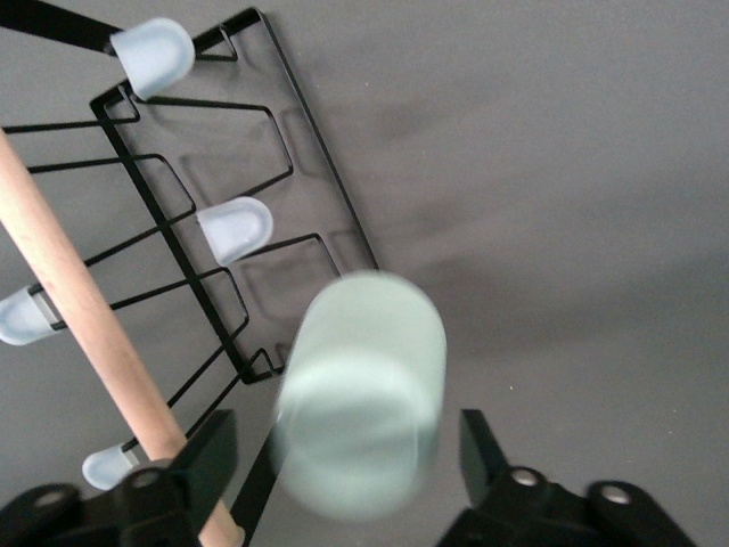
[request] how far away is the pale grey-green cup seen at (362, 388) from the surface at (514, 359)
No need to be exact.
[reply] That's roughly 21 cm.
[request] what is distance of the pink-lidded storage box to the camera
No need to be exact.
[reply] The camera can't see the pink-lidded storage box from here.
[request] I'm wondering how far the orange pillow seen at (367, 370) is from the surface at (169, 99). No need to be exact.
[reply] There isn't an orange pillow in this view.
